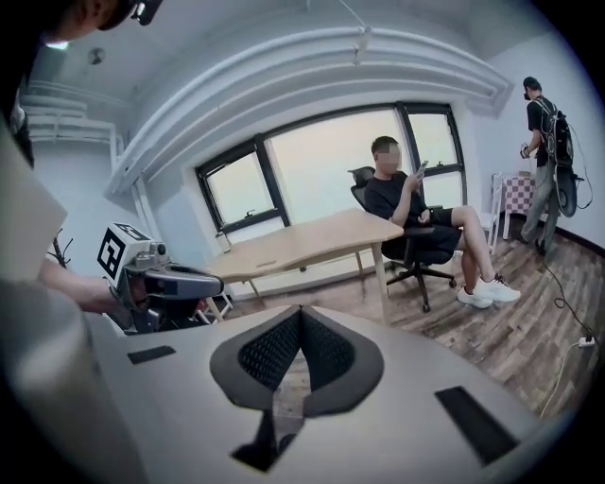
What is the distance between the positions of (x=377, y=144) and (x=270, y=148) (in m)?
1.097

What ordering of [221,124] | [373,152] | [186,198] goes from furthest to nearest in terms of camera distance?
[186,198] > [221,124] > [373,152]

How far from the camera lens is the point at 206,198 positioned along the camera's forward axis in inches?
61.58

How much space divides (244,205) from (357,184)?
1.285 metres

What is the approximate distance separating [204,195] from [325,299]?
186.2 centimetres

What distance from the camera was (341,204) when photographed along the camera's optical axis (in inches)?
61.08

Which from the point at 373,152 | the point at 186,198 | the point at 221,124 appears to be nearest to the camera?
the point at 373,152

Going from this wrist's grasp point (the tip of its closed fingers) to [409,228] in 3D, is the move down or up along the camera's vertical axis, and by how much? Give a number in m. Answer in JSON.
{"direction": "up", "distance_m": 0.123}

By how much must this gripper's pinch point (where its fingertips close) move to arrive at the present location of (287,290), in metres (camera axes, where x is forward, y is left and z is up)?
(1.496, 0.176, -0.545)

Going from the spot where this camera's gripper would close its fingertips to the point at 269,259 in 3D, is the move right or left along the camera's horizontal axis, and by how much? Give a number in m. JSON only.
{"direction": "left", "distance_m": 0.174}

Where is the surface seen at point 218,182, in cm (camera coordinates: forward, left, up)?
(155.1, 104.7, 69.8)

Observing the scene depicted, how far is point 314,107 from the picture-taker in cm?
105.9

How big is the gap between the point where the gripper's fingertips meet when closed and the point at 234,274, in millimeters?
712

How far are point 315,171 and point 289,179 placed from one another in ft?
0.950

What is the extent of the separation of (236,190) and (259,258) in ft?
3.846

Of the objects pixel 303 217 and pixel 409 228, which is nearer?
pixel 409 228

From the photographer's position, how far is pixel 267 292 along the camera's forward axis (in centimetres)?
163.2

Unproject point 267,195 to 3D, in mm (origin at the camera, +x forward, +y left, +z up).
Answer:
(1581, 421, 509)

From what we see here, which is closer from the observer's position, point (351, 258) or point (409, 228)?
point (409, 228)

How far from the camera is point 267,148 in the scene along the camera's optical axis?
1374 mm

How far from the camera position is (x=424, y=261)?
0.794m

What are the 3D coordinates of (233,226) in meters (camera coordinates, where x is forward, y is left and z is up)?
(1.678, 0.869, 0.161)

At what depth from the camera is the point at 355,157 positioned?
4.531 ft

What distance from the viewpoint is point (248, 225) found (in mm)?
1667

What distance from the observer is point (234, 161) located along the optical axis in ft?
4.670

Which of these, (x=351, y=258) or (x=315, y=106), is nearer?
(x=315, y=106)

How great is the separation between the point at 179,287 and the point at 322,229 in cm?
87.0
